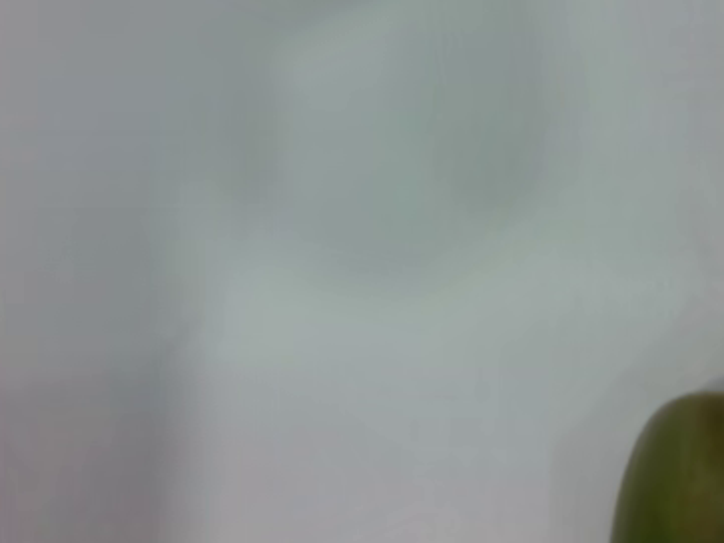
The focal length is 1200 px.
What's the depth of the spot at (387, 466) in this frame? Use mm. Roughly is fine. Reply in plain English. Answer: 254 mm.
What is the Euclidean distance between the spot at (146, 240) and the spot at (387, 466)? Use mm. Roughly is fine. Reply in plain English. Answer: Roughly 78 mm.
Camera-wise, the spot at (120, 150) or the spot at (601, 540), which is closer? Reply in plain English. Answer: the spot at (601, 540)
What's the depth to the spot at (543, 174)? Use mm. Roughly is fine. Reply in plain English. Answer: Estimated at 241 mm.
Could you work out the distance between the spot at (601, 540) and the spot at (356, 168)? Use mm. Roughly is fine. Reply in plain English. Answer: About 92 mm.
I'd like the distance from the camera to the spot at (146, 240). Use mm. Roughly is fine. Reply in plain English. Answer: Roughly 283 mm.
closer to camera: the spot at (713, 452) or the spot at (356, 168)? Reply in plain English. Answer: The spot at (713, 452), I think.
